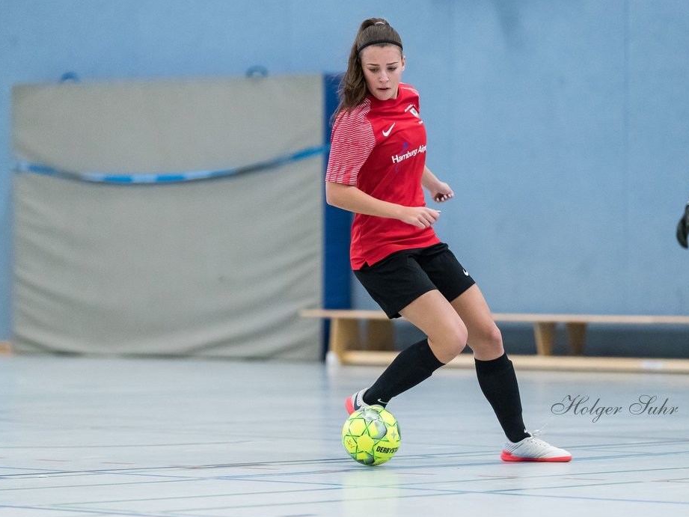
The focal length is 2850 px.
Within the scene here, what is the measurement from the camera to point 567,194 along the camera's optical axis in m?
24.3

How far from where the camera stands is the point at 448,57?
987 inches

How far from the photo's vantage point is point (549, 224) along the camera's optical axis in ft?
80.3

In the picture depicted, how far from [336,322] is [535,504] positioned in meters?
16.6

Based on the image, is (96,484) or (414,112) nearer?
(96,484)

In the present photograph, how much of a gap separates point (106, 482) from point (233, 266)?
57.4 feet

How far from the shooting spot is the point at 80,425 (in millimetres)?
13212

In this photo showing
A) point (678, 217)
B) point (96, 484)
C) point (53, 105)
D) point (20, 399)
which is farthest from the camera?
point (53, 105)

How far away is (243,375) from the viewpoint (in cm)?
2198

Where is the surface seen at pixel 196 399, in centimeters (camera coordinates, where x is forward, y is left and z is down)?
(1684, 87, 83)

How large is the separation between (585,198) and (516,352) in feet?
4.99

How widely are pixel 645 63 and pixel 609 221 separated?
4.53 ft

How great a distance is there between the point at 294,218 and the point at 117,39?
3.29 meters

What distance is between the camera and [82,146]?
27.5 meters

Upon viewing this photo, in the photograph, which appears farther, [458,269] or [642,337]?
[642,337]

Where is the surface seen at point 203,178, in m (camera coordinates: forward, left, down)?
(26.64, 1.31, -0.75)

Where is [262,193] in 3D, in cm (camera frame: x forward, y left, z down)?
(2610, 75, -60)

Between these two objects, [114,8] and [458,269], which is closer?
[458,269]

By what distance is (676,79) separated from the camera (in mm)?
23482

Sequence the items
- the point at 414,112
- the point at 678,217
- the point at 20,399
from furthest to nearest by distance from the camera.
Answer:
the point at 678,217, the point at 20,399, the point at 414,112

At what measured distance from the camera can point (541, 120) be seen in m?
24.4

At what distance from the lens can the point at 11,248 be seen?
2863 centimetres

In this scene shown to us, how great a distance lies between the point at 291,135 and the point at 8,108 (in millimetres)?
4086
